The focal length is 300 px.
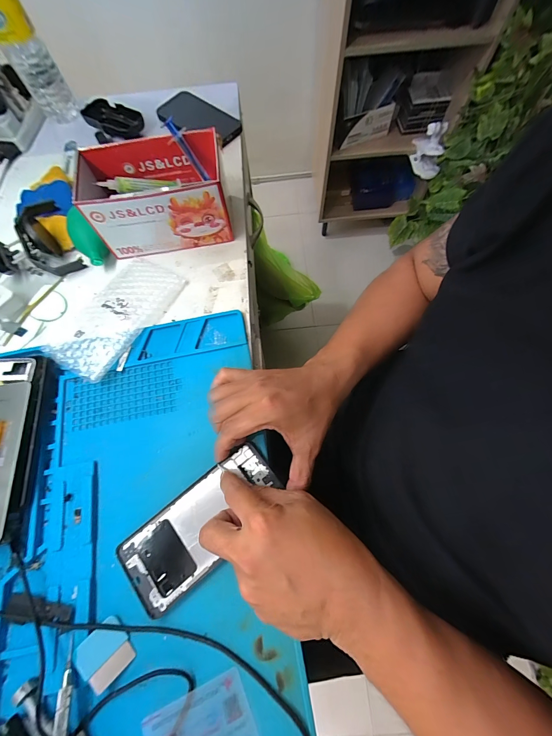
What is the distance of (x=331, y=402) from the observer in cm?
30.9

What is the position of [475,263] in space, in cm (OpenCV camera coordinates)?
(16.7, -8.7, 24.7)

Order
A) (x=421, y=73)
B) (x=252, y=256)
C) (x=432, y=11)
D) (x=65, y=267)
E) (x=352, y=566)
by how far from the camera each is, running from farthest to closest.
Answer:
(x=421, y=73) → (x=432, y=11) → (x=252, y=256) → (x=65, y=267) → (x=352, y=566)

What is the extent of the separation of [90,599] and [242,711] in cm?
16.6

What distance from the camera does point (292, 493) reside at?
26.6 centimetres

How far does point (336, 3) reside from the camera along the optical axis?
0.603m

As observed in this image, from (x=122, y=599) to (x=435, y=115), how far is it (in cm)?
139.9

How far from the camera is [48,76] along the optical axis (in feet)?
1.780

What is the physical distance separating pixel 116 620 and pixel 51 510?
12.8 centimetres

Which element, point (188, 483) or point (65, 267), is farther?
point (65, 267)

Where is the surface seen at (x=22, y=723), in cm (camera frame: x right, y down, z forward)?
(-21.3, 29.9, 24.9)

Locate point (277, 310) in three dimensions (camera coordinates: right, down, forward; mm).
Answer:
(3, -188, 967)

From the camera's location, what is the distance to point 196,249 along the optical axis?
16.89 inches

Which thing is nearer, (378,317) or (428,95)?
(378,317)

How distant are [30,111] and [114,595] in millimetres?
808

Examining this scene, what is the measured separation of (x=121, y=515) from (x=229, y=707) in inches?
7.45

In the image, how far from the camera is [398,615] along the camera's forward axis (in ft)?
0.679

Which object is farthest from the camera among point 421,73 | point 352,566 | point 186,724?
point 421,73

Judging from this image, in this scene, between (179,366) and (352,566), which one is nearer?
(352,566)

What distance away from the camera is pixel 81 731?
0.251m

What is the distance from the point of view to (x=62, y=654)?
10.30 inches

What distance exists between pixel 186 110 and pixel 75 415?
564 millimetres

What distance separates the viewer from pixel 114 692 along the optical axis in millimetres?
256
